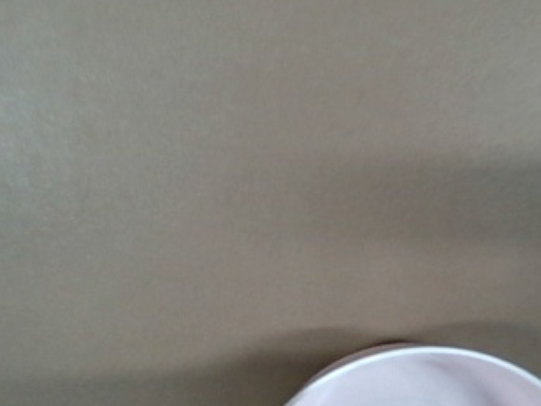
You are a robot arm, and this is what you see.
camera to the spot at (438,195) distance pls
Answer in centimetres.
Approximately 23.7 centimetres
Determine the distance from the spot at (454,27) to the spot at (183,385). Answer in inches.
Approximately 6.2 inches
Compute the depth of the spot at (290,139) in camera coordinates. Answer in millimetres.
Approximately 237 millimetres
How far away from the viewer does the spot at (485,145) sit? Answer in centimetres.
Approximately 23.5 centimetres
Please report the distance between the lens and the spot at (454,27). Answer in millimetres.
Approximately 234 millimetres
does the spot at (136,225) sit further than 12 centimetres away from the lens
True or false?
True
